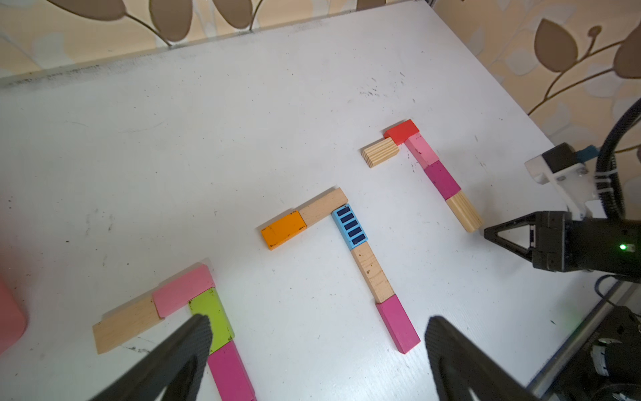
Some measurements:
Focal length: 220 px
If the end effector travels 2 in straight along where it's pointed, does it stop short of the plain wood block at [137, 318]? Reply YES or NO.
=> YES
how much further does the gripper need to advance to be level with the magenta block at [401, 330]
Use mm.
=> About 120 mm along the axis.
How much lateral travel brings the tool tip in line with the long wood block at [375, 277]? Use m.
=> 0.074 m to the right to line up with the long wood block at [375, 277].
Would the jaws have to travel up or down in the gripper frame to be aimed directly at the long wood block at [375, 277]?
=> In the gripper frame, the vertical direction toward the long wood block at [375, 277] is down.
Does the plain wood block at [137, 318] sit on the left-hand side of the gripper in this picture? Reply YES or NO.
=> YES
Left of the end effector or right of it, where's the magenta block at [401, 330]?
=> Right, that's it.
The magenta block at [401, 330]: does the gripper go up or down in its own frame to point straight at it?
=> To aim directly at the magenta block at [401, 330], the end effector must shift, in its own frame, down.
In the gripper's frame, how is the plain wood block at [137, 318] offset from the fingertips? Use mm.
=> The fingertips will meet the plain wood block at [137, 318] after a gripper-frame move of 201 mm to the left, 132 mm down and 102 mm forward.
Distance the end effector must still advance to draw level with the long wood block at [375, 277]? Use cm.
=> Approx. 16.2 cm.
